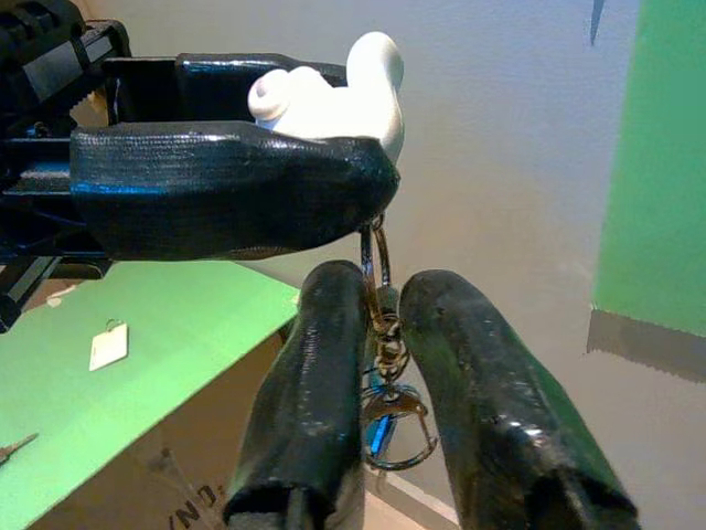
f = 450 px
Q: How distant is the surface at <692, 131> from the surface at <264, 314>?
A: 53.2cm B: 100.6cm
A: A
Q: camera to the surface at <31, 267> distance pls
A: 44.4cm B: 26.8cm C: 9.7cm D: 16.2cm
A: C
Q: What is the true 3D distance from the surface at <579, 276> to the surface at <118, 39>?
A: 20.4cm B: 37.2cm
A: B
